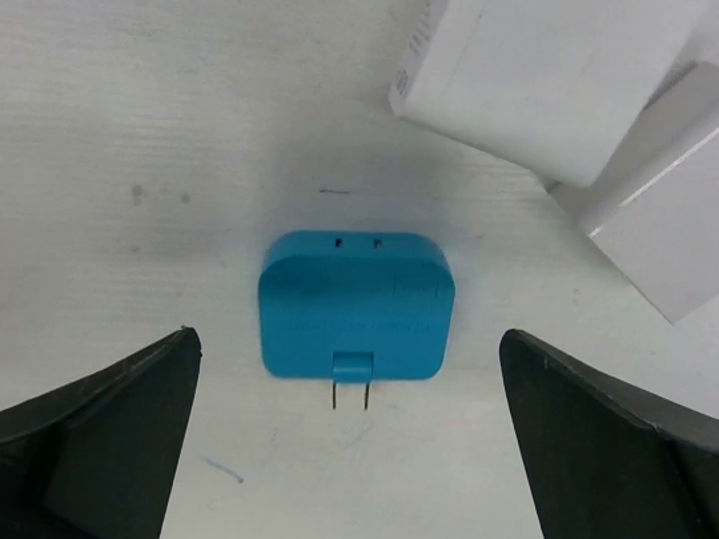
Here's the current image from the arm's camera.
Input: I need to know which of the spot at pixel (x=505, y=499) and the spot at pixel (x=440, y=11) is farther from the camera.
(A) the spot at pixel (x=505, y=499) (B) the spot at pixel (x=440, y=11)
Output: A
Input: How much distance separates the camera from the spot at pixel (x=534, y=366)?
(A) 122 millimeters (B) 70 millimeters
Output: A
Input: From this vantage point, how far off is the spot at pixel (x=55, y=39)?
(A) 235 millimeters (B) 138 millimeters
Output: B
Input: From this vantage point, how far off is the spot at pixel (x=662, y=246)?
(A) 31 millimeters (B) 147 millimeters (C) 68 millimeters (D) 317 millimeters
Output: B
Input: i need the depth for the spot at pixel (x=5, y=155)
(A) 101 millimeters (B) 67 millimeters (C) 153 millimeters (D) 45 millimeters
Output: C
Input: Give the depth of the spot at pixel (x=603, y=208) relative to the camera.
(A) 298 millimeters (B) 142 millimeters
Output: B
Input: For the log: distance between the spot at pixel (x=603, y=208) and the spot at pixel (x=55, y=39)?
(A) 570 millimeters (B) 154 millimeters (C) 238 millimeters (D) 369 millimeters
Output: B
